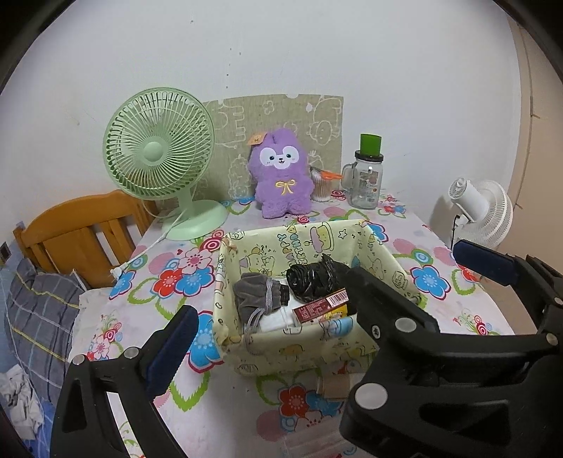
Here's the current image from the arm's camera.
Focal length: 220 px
With the pale green cartoon-print fabric box at pixel (268, 250) as the reference, the green fan lies to the left in the picture.
The green fan, compared to the purple plush, appears on the left side in the image.
toward the purple plush, the camera-relative depth direction for the green fan: farther
In this shot, the vertical image direction of the green fan with respect to the pale green cartoon-print fabric box at pixel (268, 250) is up.
Looking at the image, the purple plush is positioned relative to the pale green cartoon-print fabric box at pixel (268, 250) in this vertical direction: up.
toward the purple plush, the camera-relative depth direction for the pale green cartoon-print fabric box at pixel (268, 250): farther
